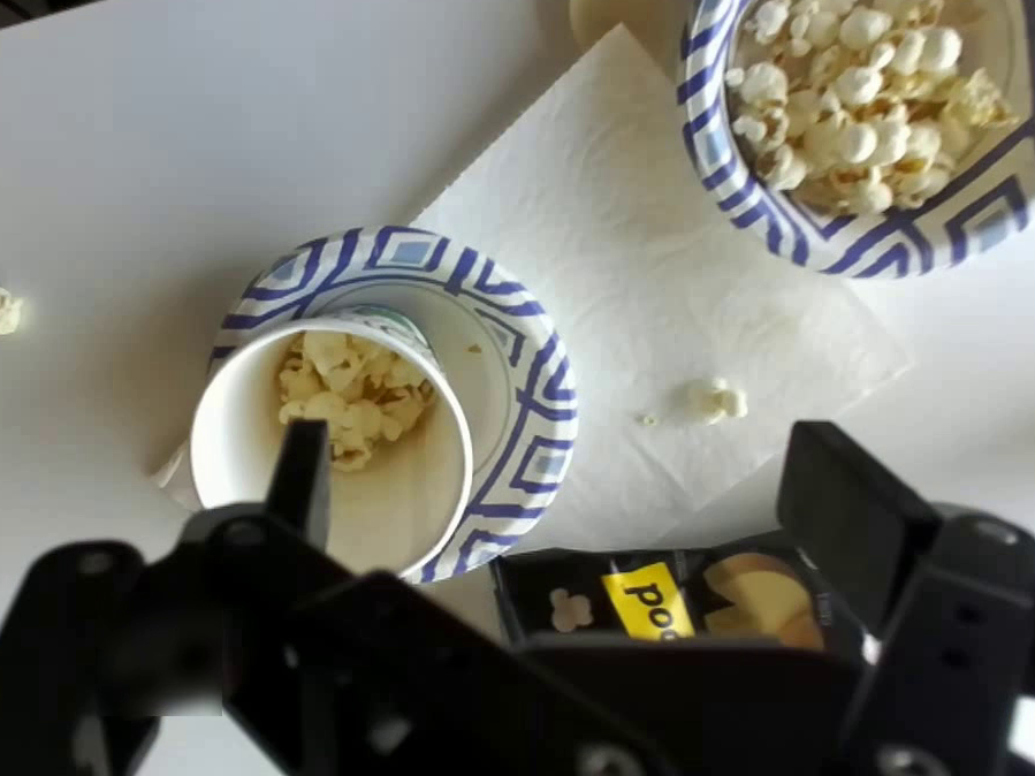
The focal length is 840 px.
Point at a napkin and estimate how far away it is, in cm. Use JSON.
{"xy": [678, 307], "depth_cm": 35.5}
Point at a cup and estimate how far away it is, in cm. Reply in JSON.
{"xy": [396, 507], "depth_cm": 33.0}
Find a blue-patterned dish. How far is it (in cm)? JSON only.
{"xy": [396, 267], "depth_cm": 33.1}
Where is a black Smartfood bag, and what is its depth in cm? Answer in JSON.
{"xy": [739, 590], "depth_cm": 35.3}
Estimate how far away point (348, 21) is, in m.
0.339
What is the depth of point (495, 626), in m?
0.402
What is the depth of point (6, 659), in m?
0.091
